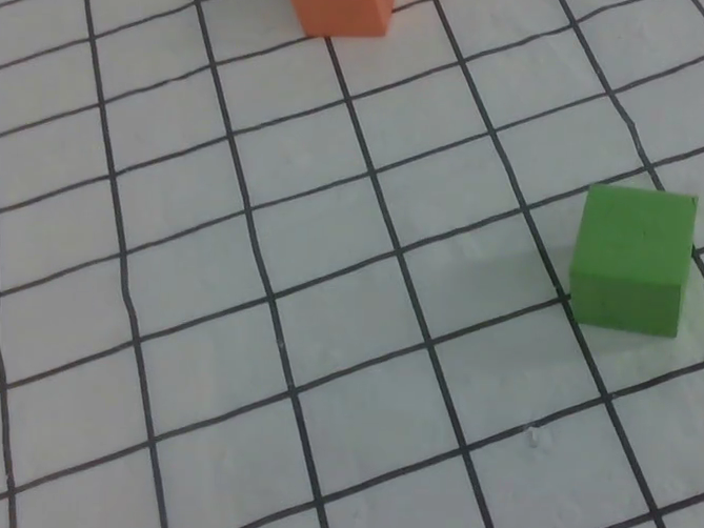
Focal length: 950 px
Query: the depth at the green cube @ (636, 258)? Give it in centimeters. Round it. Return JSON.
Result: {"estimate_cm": 28}
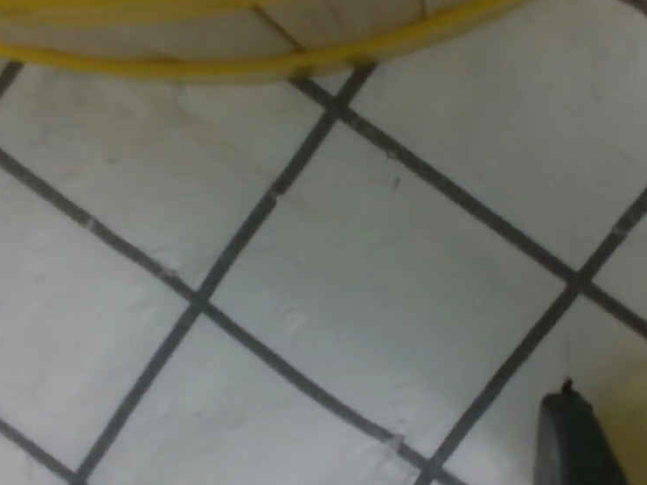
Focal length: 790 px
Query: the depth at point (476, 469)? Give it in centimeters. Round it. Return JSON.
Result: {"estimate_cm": 14}
